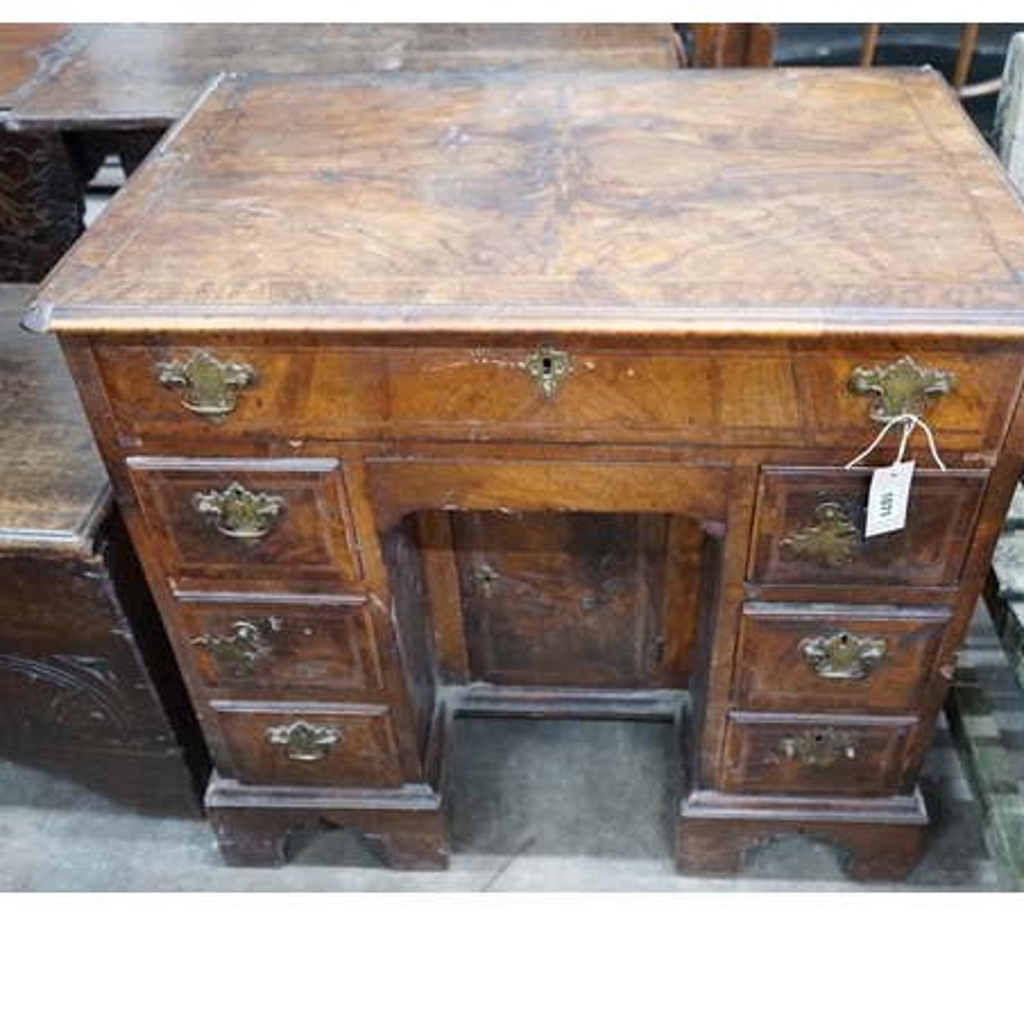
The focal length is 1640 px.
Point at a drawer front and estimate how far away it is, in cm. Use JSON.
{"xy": [569, 390], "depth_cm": 119.0}
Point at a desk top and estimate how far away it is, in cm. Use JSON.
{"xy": [572, 207], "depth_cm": 125.7}
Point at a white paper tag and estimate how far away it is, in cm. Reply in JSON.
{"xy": [889, 499], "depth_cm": 122.7}
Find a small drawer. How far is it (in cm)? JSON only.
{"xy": [837, 528], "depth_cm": 126.4}
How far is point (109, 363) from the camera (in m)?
1.189
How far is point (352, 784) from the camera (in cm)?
152.1
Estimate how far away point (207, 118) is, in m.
1.405
